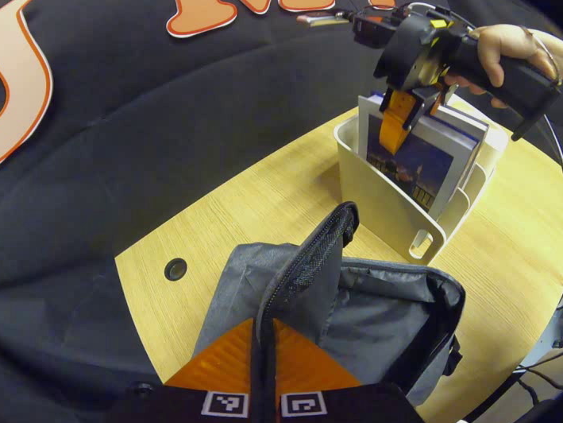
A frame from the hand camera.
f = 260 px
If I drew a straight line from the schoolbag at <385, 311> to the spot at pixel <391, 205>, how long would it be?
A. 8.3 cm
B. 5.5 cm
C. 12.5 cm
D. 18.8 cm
D
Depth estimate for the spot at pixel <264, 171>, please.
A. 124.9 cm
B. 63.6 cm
B
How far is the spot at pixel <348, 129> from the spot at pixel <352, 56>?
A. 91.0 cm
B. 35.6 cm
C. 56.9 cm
B
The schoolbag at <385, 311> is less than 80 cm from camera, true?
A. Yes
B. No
A
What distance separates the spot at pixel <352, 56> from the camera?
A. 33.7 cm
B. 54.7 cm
B
